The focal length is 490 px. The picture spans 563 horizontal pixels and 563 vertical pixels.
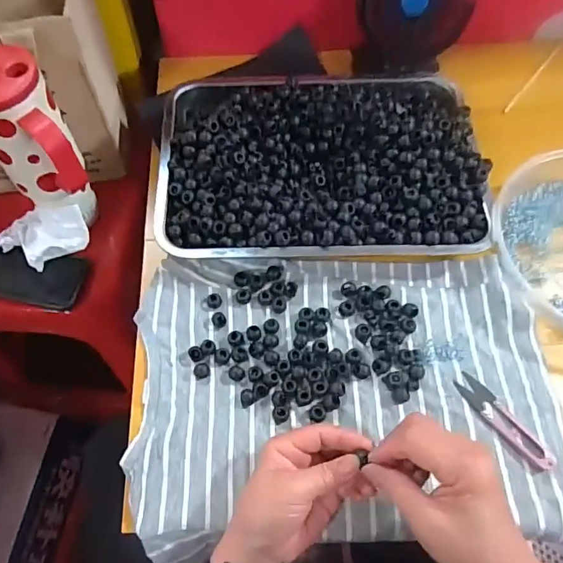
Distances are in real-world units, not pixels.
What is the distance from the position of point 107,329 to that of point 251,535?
1.322 feet

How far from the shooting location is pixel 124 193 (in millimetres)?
691

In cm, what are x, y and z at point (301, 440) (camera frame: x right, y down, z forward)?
(1.6, 13.0, 38.7)

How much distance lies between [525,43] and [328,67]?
0.857ft

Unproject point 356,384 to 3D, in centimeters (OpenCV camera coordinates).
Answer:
(6.9, 9.8, 45.7)

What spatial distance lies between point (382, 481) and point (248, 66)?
0.557 meters

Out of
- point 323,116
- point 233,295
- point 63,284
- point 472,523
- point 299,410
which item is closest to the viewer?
point 472,523

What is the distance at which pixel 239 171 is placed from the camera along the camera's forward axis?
512mm

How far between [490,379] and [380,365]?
10.4 centimetres

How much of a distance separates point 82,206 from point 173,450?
34.0cm

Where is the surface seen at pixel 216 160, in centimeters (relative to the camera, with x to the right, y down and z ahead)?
(-6.9, -12.4, 51.4)

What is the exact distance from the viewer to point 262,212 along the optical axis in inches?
19.16

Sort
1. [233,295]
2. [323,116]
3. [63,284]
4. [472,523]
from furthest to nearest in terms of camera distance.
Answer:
[63,284] > [323,116] > [233,295] > [472,523]

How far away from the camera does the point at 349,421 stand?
0.441m

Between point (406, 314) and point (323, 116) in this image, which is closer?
point (406, 314)

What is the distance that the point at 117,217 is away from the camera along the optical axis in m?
0.684

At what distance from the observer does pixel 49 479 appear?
75.2 centimetres

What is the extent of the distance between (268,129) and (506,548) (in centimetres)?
44.9

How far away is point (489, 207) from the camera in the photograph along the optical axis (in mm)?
520

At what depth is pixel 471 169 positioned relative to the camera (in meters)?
0.529

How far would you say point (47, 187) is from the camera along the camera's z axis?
0.552 metres

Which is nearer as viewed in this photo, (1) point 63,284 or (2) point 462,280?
(2) point 462,280

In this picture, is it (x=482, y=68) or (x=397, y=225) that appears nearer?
(x=397, y=225)
